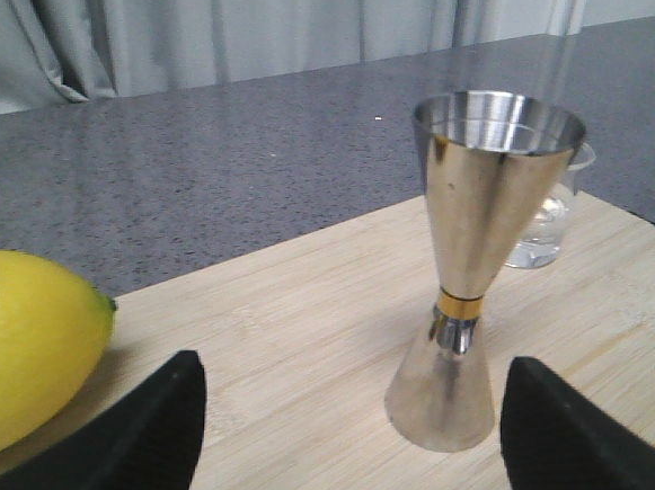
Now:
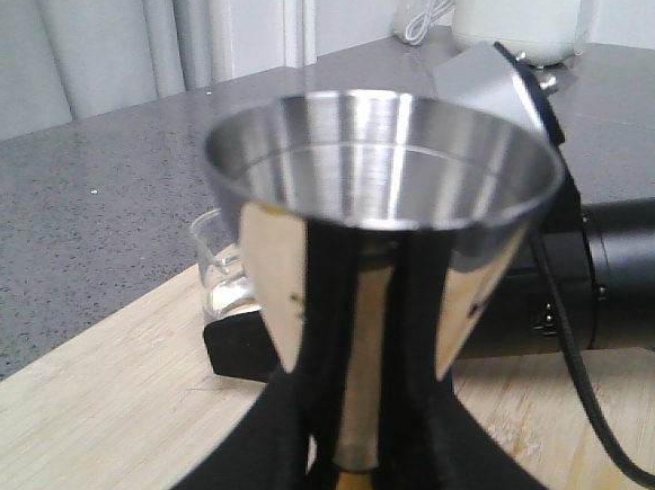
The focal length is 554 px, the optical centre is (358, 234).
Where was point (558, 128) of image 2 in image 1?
moved
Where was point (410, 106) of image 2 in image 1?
moved
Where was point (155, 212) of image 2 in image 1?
hidden
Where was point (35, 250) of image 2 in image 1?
[338, 153]
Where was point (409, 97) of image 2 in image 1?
moved
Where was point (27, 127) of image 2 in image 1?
[328, 63]
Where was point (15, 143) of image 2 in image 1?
[319, 74]
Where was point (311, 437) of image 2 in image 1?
on the gripper
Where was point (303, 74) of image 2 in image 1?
[564, 41]
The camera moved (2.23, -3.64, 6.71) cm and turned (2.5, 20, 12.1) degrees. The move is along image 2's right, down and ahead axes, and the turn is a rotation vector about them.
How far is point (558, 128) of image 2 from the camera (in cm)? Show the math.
In image 1: it moved, so can't triangulate
Estimated depth ≈ 16.6 cm
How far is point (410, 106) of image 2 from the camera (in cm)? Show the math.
In image 1: it moved, so can't triangulate
Estimated depth ≈ 10.7 cm
